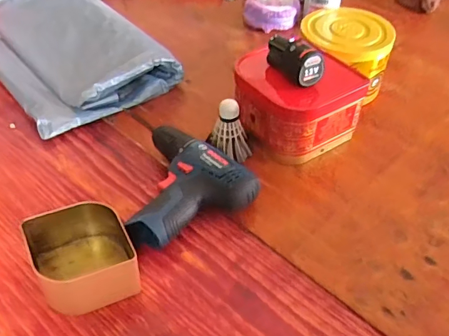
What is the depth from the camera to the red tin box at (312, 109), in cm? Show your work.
Opposite edges: (234, 91), (367, 91)
Actual size across the line of sight ≈ 18.3 cm
Apparent size = 367 - 234 = 133 px
Focal length ≈ 470 px
Depth = focal length × actual size / apparent size = 470 × 18.3 / 133 = 64.7 cm
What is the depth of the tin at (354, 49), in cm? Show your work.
Opposite edges: (305, 15), (376, 97)
Actual size across the line of sight ≈ 16.6 cm
Apparent size = √((376 - 305)² + (97 - 15)²) = 108 px
Depth = focal length × actual size / apparent size = 470 × 16.6 / 108 = 72.2 cm
